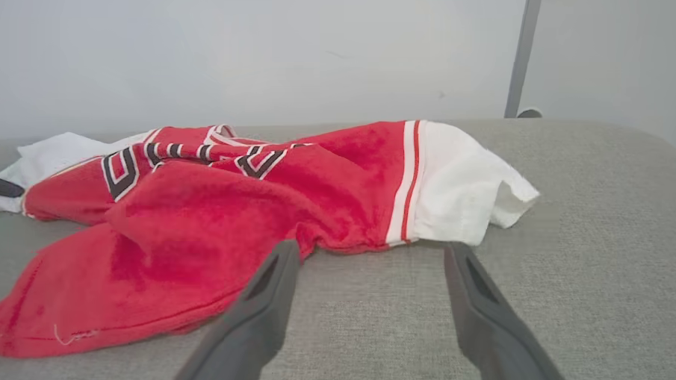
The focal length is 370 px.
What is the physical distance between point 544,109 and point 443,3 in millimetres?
255

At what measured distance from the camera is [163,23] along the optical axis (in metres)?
0.525

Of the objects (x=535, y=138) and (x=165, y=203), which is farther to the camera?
(x=535, y=138)

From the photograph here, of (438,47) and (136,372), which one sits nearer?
(136,372)

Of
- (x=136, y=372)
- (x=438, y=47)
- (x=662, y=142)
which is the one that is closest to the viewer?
(x=136, y=372)

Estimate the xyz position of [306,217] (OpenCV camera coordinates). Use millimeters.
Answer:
(-20, 18, 244)

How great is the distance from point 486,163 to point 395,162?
0.210 feet

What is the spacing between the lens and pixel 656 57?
1.684 feet

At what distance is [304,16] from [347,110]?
151 millimetres

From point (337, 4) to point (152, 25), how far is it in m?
0.262

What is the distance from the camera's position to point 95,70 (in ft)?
1.893

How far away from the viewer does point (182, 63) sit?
560 millimetres

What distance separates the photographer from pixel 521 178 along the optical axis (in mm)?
226

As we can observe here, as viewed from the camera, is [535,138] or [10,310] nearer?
[10,310]

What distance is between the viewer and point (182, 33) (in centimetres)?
53.2

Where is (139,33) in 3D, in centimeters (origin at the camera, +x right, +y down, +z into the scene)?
(-28.1, -22.1, 53.7)

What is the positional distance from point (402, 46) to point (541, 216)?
342 millimetres

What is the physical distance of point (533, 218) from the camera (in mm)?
265

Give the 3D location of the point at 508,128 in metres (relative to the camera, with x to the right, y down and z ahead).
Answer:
(0.179, -0.065, 0.376)

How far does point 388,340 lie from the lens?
8.26 inches

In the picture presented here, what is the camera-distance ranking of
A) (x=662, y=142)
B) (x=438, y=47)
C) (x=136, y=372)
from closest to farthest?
(x=136, y=372)
(x=662, y=142)
(x=438, y=47)

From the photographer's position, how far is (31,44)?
56.0 cm

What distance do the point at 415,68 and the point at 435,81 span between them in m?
0.038
